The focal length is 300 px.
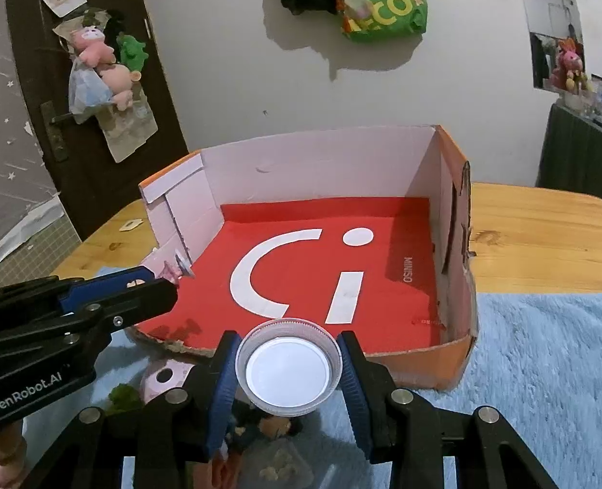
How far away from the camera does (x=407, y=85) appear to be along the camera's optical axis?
3.396 ft

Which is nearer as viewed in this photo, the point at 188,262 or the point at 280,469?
the point at 280,469

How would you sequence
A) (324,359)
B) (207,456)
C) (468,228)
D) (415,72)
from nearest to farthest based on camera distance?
(207,456), (324,359), (468,228), (415,72)

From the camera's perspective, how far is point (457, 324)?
171 mm

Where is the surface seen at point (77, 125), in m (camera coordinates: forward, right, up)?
(0.906, -0.912, 0.518)

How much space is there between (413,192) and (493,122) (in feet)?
3.516

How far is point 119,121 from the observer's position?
1072 mm

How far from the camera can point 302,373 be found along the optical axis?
106mm

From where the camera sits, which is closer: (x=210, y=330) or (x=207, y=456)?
(x=207, y=456)

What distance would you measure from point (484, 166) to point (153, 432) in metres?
1.408

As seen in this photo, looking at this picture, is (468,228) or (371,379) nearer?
(371,379)

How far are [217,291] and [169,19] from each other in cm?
158.1

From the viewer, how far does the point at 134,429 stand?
5.9 cm

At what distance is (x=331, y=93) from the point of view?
3.834 feet

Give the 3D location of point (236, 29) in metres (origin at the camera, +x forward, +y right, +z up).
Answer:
(1.085, -0.278, 0.995)

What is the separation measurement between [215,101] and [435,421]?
1.581 m

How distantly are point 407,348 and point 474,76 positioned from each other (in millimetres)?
1214

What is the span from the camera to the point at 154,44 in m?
1.191

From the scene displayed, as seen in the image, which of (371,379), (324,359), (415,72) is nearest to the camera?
(371,379)

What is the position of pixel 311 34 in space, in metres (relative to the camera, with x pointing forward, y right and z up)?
(1.023, 0.055, 0.883)

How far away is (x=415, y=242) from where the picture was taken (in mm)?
281

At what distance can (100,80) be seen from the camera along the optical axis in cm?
85.7

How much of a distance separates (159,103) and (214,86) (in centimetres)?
32.0
